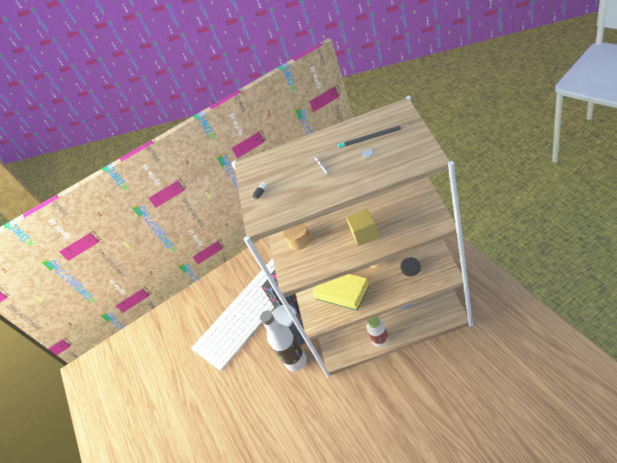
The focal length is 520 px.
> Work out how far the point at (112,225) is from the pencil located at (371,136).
88cm
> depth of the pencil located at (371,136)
100cm
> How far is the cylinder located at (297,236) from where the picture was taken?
110cm
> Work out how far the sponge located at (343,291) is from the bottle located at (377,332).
15cm
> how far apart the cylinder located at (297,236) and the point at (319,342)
42cm
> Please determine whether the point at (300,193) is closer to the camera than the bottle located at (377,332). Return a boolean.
true
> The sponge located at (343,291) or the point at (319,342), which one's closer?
the sponge located at (343,291)
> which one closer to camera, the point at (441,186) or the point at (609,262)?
the point at (609,262)
